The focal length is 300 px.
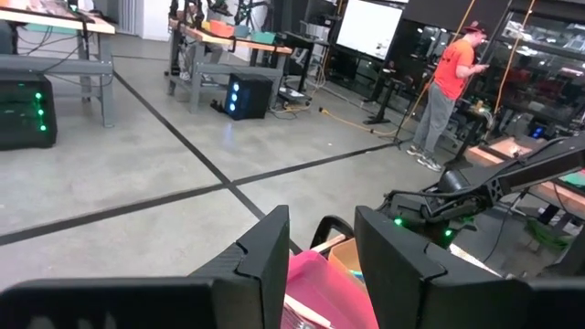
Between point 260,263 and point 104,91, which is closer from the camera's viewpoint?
point 260,263

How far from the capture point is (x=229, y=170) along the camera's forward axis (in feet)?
8.169

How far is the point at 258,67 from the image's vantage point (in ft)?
11.527

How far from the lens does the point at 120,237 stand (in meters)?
1.616

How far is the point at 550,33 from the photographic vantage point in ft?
12.560

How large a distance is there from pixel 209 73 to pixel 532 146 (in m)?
3.019

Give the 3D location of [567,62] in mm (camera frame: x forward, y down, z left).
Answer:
(3820, -1365, -3537)

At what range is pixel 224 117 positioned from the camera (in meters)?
3.416

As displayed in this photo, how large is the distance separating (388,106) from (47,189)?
16.328ft

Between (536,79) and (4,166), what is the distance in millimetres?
5746

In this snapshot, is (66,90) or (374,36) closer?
(66,90)

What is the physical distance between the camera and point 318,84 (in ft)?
18.860

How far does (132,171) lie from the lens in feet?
7.062

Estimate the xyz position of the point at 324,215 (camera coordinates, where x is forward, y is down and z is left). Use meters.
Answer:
(2.277, 0.368, -0.218)

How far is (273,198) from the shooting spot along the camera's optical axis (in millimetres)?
2291

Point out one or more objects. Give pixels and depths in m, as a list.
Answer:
- person (449, 91): 3.220 m

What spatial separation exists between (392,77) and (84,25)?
3.728 m

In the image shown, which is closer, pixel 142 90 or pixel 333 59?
pixel 142 90
